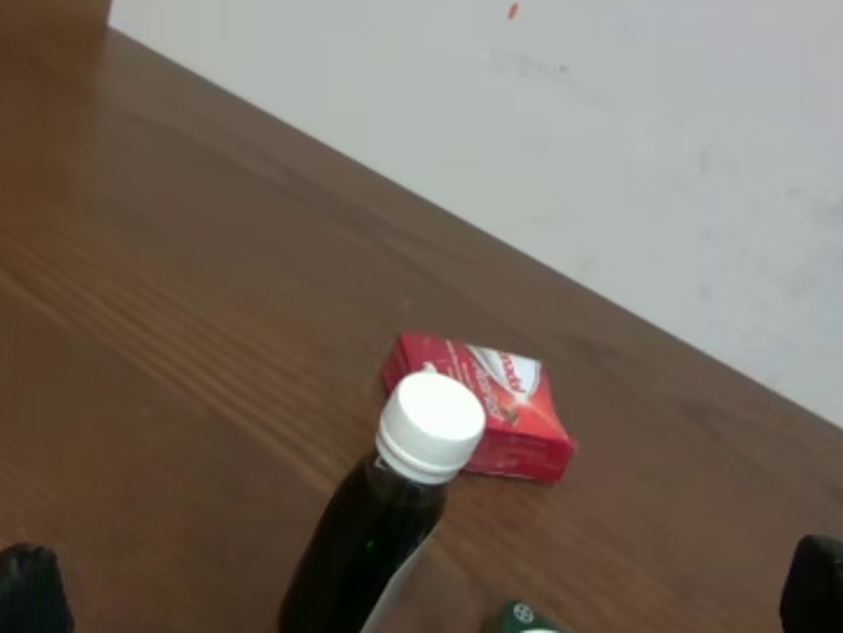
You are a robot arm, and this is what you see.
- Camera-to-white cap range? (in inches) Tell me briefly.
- It's 8.5 in away.
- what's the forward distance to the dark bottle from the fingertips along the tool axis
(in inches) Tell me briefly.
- Roughly 4.3 in ahead of the tips.
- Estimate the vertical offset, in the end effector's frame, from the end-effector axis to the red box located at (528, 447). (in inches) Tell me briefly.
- It's 6.0 in down in the gripper's frame.
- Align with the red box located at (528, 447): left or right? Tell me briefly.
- Should be right.
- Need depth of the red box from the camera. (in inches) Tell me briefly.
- 14.8 in or so.
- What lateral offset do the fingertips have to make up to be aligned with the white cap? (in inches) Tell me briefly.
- Roughly 0.3 in to the right.
